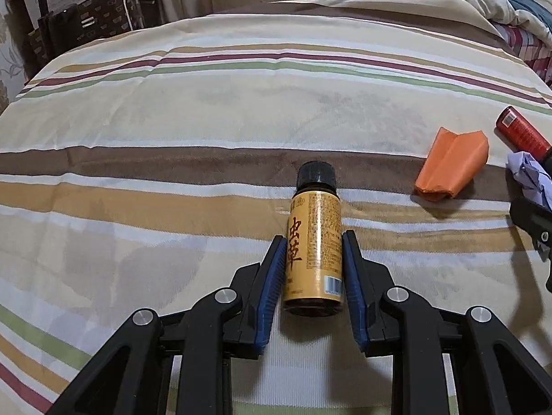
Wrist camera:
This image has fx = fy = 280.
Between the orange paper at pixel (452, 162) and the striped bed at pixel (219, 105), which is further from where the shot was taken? The striped bed
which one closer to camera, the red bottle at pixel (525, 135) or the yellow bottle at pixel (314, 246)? The yellow bottle
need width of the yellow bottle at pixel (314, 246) Approx. 2.3cm
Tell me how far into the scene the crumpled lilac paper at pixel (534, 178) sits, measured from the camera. Approx. 13.5cm
